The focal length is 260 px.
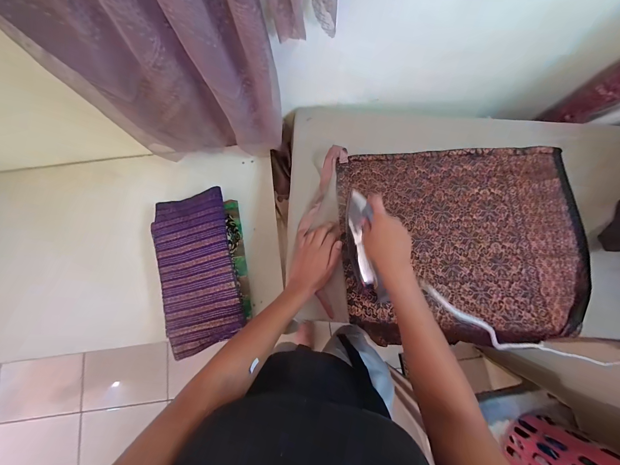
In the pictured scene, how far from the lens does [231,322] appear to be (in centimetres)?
56.5

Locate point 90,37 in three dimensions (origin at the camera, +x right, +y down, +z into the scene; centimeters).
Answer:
(-30.2, -26.7, 36.1)

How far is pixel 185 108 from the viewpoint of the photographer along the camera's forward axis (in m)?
0.527

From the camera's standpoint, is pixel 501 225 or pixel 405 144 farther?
pixel 405 144

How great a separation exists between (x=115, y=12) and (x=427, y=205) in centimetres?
59.0

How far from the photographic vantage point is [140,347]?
1592 millimetres

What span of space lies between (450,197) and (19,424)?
2.068 meters

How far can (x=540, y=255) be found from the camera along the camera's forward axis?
536mm

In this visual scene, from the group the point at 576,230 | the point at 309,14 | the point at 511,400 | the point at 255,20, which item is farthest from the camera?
the point at 511,400

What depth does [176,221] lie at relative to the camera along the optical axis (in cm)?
62.4

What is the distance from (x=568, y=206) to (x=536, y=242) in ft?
0.381

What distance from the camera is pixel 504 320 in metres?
0.509

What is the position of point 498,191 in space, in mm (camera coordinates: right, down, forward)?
(409, -89, 571)

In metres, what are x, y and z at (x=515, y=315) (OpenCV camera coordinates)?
(0.398, 0.162, 0.510)

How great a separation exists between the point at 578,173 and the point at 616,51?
271 millimetres

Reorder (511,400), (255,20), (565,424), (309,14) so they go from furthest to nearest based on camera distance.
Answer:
(511,400) > (565,424) > (309,14) > (255,20)

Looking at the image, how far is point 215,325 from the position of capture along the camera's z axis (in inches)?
22.15

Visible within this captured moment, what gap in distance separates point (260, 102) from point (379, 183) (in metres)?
0.294

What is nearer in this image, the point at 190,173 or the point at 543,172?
the point at 543,172

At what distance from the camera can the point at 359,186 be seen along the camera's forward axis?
22.64 inches

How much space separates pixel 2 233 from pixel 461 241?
109.6cm

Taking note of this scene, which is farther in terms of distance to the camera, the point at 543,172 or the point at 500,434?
the point at 500,434

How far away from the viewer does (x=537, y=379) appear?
0.947 m
